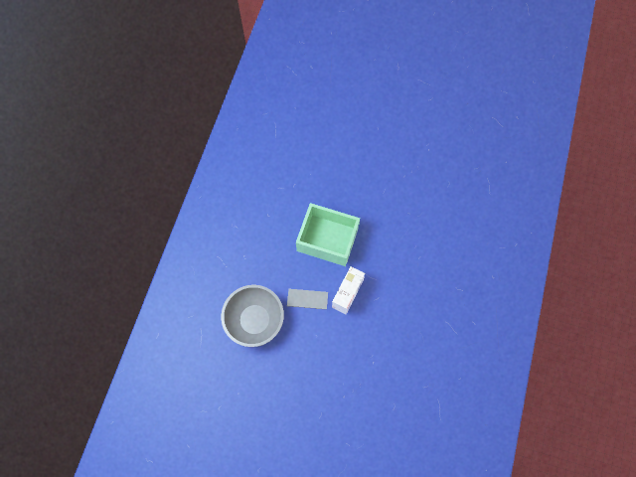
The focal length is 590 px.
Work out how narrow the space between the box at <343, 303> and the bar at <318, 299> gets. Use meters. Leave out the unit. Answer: 0.008
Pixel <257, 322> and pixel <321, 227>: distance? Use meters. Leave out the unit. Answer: 0.182
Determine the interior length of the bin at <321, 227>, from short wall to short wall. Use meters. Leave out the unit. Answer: 0.072
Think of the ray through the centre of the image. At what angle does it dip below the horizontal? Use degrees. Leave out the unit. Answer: 71
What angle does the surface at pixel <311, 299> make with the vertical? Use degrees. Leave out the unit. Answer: 90
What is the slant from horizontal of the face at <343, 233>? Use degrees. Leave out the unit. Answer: 0
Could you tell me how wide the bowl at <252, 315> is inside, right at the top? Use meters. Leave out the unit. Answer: 0.085
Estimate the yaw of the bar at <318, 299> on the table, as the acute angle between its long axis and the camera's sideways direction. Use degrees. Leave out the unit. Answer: 5
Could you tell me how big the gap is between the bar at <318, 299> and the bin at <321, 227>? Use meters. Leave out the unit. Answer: 0.049
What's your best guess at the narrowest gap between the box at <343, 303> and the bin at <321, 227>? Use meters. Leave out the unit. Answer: 0.013
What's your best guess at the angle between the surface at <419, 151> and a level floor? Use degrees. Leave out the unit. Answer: 0
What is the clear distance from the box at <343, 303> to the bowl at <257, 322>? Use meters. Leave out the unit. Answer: 0.073
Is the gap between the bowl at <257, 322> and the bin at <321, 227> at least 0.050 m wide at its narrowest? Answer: Yep
